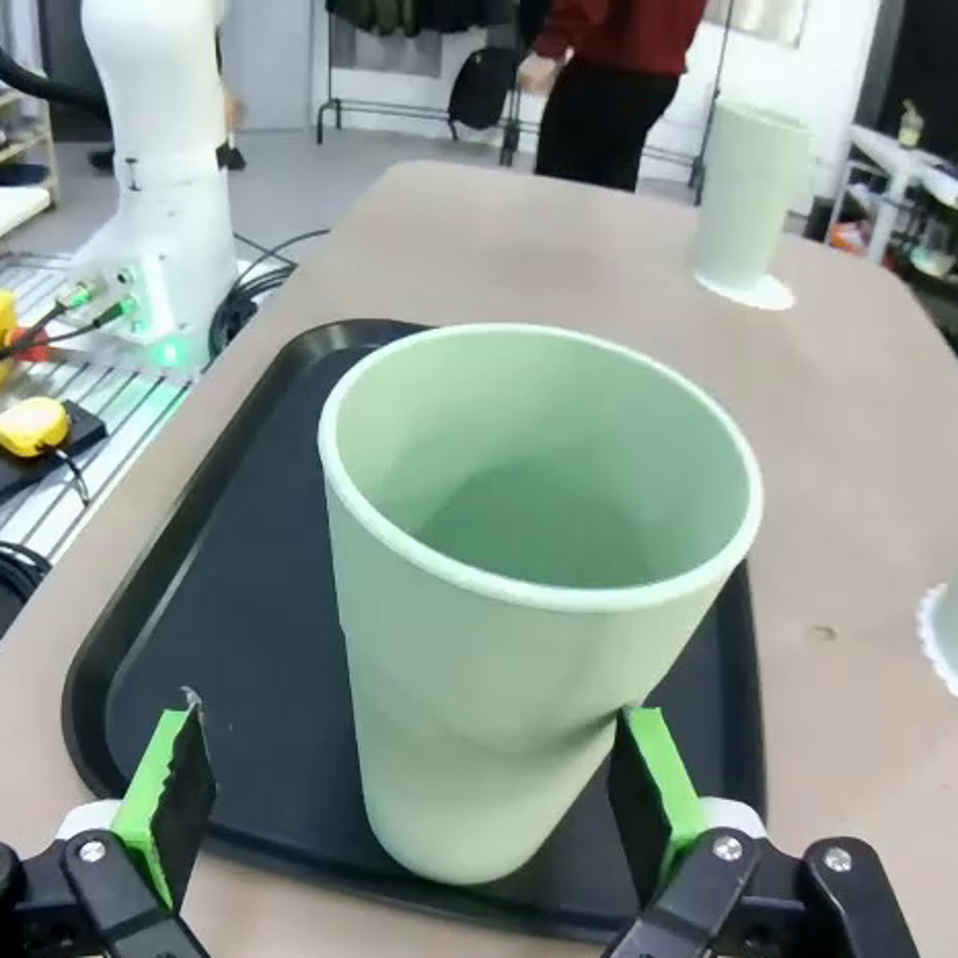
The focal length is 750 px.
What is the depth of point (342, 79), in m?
3.52
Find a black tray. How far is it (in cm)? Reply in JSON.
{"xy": [227, 615], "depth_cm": 30.3}
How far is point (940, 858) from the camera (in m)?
0.22
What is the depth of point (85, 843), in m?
0.09
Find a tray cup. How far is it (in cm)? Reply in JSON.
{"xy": [545, 502], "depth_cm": 19.5}
